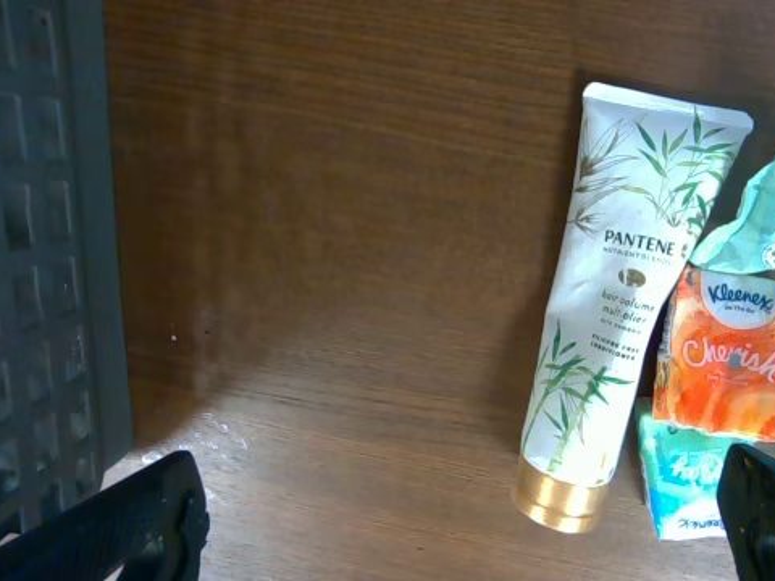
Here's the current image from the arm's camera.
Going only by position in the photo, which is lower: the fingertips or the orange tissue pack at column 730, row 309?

the fingertips

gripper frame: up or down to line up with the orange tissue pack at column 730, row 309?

down

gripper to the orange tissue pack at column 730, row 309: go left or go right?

right

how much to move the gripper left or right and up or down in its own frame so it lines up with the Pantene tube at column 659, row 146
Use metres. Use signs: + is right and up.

[0.088, 0.028]

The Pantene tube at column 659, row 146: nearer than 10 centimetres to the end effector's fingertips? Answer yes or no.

no

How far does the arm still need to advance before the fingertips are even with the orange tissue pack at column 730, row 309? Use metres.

0.140

